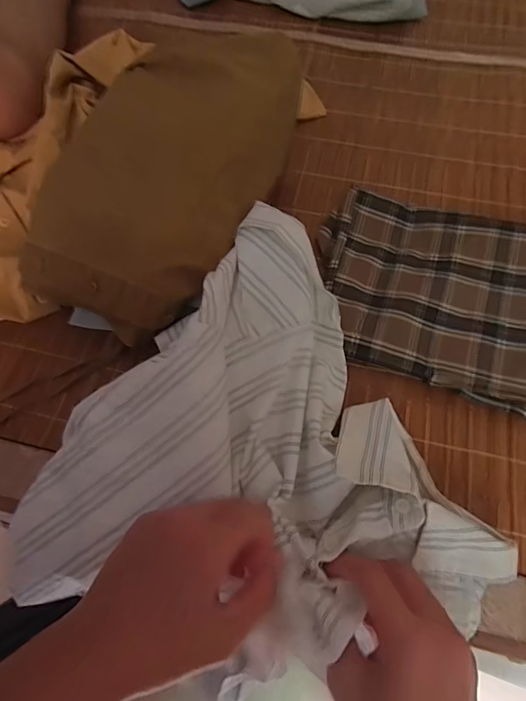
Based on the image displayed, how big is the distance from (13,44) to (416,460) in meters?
0.695

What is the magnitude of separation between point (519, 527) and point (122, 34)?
799mm

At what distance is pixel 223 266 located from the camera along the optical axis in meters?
0.354

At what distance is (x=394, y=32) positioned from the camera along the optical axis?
620mm

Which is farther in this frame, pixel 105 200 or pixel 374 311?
pixel 374 311

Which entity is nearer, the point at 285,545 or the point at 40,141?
the point at 285,545

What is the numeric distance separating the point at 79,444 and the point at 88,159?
0.267 m

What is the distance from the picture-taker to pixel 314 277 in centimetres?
37.2

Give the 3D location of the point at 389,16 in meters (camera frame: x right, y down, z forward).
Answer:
(0.192, -0.508, 0.610)

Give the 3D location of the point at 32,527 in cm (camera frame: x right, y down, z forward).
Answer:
(-19.2, 14.7, 33.3)

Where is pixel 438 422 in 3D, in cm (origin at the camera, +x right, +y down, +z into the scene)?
(17.0, 6.9, 38.9)

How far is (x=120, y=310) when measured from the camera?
358 mm

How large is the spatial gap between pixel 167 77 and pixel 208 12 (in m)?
0.361

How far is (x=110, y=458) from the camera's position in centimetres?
32.4

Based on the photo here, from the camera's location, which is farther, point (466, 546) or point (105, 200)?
point (105, 200)

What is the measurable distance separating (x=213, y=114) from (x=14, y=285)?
269 mm

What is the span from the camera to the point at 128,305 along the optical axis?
357 mm

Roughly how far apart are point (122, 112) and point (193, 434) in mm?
328

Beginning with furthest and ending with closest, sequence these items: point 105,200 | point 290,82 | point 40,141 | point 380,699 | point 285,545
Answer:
point 40,141 → point 290,82 → point 105,200 → point 285,545 → point 380,699

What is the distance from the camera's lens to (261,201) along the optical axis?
0.401 meters

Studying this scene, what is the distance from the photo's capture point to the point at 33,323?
17.12 inches

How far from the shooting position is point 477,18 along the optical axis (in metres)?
0.628

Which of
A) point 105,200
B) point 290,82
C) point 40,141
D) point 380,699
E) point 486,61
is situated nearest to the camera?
point 380,699
